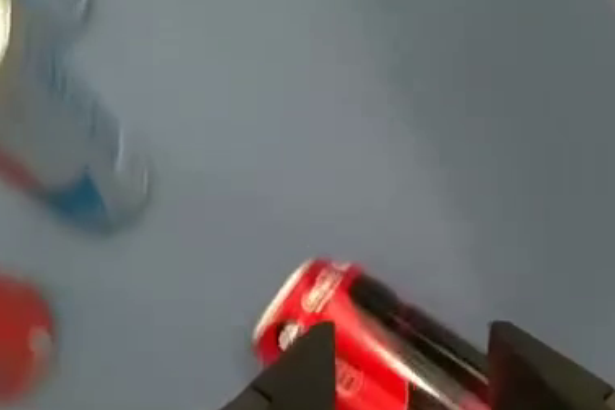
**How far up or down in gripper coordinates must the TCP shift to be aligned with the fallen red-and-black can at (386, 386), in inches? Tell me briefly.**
You'd move 2 in down.

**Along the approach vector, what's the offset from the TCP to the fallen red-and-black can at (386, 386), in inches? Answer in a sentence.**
The fallen red-and-black can at (386, 386) lies ahead of the gripper tips, along the gripper axis, by 2 in.

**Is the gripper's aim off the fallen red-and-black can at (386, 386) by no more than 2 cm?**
no

